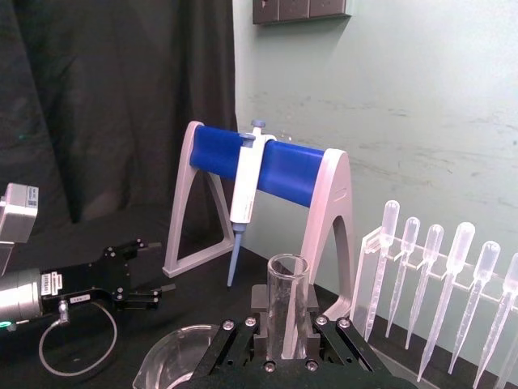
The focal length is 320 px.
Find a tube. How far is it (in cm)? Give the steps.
Position in the image: (288, 269)
Edges: (269, 306), (307, 307)
Span in pixels = √((307 - 269)² + (307 - 306)²) = 38 px
Physical span ≈ 1.7 cm
Distance from the camera = focal length × physical span / span in pixels = 320 × 1.7 / 38 = 14.3 cm
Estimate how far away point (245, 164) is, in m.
0.41
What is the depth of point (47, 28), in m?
0.62
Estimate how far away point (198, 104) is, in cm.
86.2
